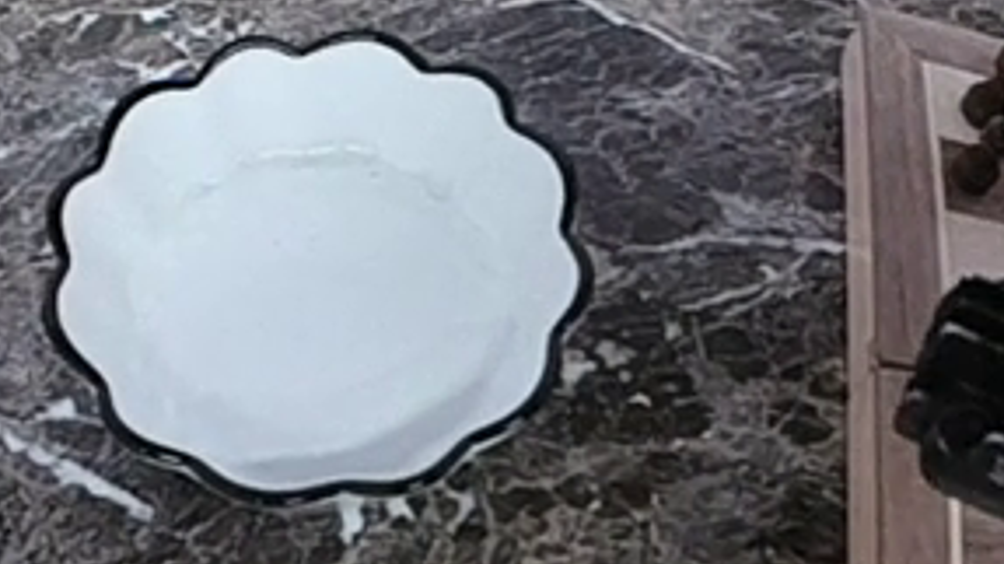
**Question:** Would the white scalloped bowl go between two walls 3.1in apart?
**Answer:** No

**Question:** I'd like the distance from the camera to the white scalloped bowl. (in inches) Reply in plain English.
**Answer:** Relative to the camera, the white scalloped bowl sits at a depth of 13in.

